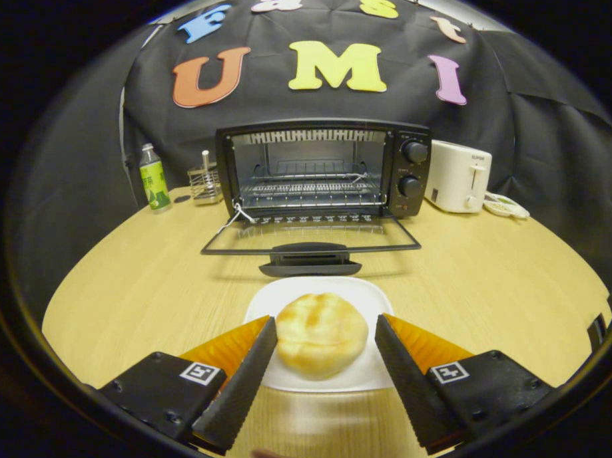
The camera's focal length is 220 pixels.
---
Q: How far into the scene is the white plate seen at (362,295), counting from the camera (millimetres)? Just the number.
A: 202
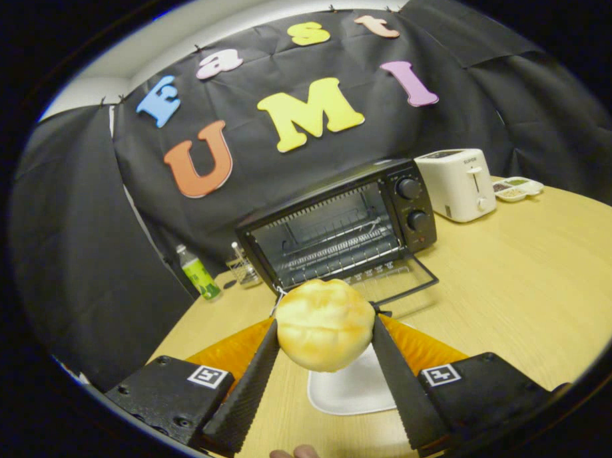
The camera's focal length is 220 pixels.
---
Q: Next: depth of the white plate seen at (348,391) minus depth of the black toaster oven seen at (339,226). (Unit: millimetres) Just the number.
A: -404
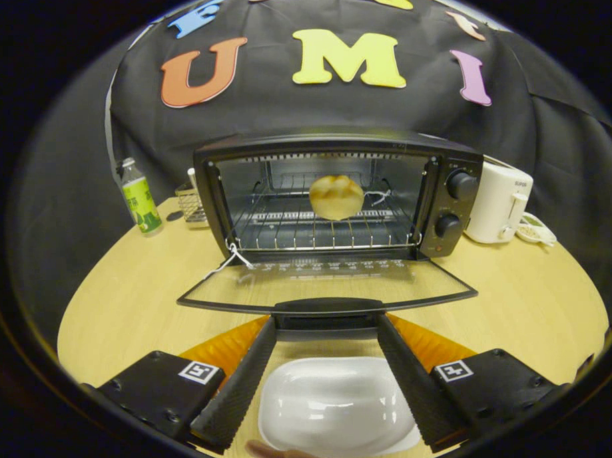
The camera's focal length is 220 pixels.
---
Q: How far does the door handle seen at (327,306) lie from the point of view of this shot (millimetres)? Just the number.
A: 142
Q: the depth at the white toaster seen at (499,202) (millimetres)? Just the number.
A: 237
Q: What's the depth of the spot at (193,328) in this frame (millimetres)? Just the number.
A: 206
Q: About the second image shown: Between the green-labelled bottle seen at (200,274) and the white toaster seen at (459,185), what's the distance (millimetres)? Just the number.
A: 670
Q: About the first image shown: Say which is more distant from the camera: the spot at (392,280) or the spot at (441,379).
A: spot at (392,280)
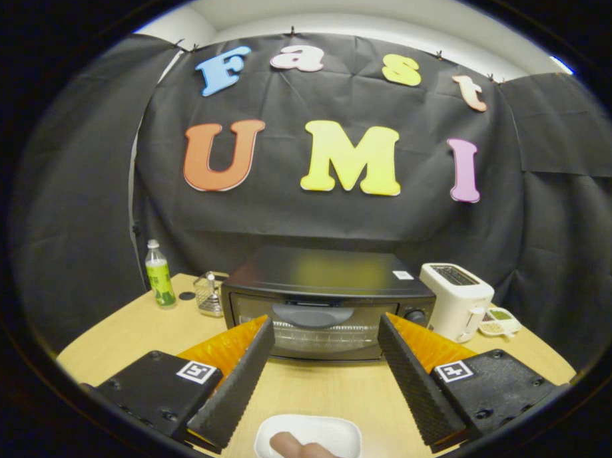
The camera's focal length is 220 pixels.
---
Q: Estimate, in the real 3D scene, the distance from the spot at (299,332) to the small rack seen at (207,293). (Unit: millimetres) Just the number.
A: 262
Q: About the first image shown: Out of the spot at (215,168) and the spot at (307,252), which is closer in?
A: spot at (307,252)
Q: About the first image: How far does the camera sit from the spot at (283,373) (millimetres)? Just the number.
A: 127
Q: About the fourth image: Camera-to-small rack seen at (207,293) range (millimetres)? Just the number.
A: 454
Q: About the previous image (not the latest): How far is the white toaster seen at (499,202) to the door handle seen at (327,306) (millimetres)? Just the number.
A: 320
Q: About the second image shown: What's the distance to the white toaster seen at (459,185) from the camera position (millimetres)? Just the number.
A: 331
